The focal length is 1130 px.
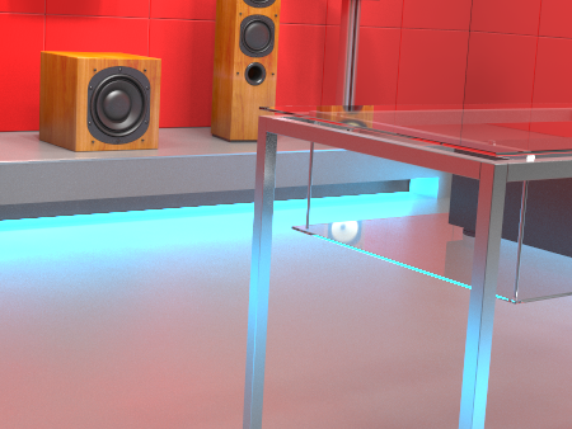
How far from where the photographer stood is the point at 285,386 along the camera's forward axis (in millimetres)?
2579

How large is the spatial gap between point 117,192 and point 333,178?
40.5 inches

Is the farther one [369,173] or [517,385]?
[369,173]

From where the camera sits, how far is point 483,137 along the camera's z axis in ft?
5.33

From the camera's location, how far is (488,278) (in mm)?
1498

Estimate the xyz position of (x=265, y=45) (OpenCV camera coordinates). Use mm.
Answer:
(-90, -725, 4800)

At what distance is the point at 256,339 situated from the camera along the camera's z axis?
196 centimetres

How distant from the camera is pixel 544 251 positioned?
1880 mm

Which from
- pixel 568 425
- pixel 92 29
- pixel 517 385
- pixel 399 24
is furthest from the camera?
pixel 399 24

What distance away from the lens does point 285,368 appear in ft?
8.86

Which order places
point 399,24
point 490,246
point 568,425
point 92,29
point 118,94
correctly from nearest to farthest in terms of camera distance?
point 490,246 < point 568,425 < point 118,94 < point 92,29 < point 399,24

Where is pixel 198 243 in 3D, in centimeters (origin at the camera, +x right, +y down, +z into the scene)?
(-31, 10, 400)

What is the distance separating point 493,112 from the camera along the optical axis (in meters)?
2.04

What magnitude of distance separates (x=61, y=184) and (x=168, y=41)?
50.1 inches

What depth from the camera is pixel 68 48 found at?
4.85 m

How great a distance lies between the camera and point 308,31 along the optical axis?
18.3ft

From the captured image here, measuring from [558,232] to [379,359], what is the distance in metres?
1.09

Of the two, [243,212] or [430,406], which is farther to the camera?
[243,212]

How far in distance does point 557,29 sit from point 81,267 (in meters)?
3.14

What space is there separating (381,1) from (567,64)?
0.99 metres

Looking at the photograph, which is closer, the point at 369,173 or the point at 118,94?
the point at 118,94

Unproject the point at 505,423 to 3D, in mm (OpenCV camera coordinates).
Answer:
(470, 448, 2429)

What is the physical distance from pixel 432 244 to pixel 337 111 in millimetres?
275
